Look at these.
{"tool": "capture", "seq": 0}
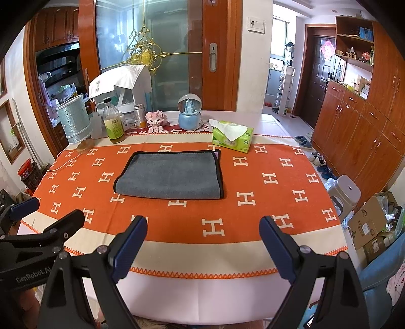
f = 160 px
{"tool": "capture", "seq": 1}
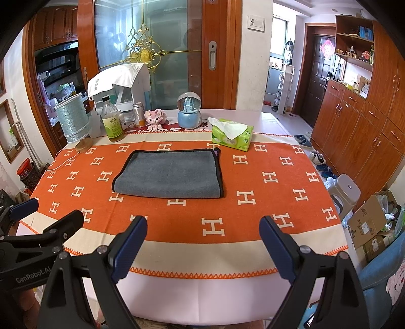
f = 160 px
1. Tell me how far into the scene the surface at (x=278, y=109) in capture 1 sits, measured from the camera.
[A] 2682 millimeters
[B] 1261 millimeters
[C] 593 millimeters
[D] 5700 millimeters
A
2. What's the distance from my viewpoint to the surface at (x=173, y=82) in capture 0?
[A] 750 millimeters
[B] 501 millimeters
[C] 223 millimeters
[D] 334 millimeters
A
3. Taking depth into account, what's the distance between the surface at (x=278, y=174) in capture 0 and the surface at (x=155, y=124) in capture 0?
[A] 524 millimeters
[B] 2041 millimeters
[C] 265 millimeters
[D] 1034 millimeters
A
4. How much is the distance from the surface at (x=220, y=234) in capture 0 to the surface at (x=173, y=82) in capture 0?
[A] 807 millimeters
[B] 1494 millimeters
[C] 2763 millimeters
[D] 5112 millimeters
A
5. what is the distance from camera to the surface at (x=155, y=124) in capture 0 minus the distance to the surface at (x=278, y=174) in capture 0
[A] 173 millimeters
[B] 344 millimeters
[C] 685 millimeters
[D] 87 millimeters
A
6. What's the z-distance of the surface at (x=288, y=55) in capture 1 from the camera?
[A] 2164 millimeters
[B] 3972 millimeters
A
